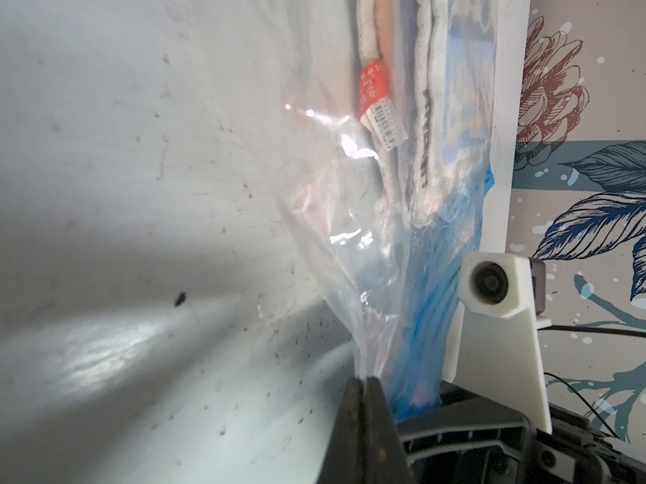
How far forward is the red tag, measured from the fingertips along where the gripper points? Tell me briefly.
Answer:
Roughly 3.4 inches.
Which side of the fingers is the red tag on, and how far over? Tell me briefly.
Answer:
About 0.2 inches right.
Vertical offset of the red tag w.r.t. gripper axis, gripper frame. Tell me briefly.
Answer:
Just 3.0 inches up.
